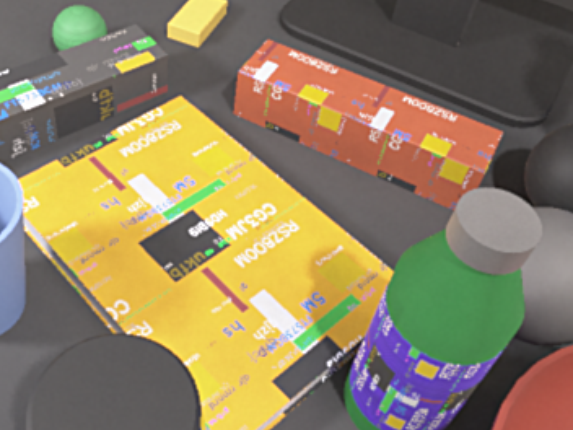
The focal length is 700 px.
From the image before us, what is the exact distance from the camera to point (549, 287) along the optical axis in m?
0.359

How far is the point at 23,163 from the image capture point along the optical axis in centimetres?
44.0

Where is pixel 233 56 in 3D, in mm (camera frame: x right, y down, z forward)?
(-41, -123, 540)

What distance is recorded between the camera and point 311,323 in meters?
0.376

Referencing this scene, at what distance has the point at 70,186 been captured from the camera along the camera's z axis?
411mm

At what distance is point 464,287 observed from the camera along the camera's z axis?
27.0cm

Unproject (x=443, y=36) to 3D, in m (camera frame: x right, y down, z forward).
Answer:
(0.122, -0.140, 0.564)

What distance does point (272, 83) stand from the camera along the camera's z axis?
462mm

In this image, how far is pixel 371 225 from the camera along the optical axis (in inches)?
17.67

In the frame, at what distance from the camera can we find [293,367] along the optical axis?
0.358 meters

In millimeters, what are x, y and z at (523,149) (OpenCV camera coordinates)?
(164, -47, 514)

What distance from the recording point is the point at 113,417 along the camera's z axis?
0.225 meters
